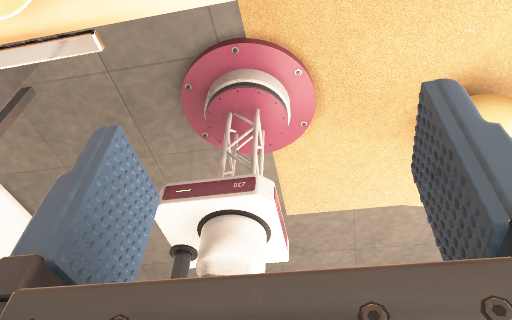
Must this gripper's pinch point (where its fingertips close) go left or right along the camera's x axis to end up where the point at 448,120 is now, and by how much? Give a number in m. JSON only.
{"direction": "right", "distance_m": 0.044}

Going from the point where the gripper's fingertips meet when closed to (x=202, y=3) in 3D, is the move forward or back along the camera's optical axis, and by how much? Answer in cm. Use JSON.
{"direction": "forward", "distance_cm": 30.6}

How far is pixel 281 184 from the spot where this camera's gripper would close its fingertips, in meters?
1.839

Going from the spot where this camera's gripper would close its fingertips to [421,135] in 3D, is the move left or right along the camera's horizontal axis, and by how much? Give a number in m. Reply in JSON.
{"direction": "right", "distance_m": 0.045}

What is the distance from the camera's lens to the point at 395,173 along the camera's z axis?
73.69 inches

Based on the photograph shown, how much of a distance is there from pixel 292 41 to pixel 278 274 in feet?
4.690

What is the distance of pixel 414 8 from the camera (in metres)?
1.311

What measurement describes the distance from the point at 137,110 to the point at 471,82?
139.2 centimetres

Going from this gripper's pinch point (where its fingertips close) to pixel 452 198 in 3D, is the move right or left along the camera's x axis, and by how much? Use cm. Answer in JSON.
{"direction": "right", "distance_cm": 4.4}

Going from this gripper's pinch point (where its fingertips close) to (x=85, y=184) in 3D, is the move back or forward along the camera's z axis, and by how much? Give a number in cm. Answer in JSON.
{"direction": "back", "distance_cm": 2.4}

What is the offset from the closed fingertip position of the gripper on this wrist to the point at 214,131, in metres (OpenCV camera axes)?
(-0.173, -0.111, 1.403)

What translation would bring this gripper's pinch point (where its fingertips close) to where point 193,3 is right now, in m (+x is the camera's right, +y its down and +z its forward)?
(-0.077, -0.176, 0.306)

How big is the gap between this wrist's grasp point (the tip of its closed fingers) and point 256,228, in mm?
916

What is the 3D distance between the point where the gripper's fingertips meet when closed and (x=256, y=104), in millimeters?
1318

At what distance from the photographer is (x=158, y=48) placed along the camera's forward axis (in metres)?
1.464

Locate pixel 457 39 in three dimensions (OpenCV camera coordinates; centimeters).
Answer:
(73.5, -43.9, 138.2)

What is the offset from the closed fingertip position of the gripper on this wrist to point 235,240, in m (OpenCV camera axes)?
(-0.058, 0.211, 0.843)

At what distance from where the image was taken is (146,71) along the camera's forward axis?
1.537 m

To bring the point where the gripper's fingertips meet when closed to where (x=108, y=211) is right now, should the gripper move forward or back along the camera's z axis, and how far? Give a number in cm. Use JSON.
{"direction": "back", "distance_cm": 1.7}

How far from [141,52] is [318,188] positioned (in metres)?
1.077
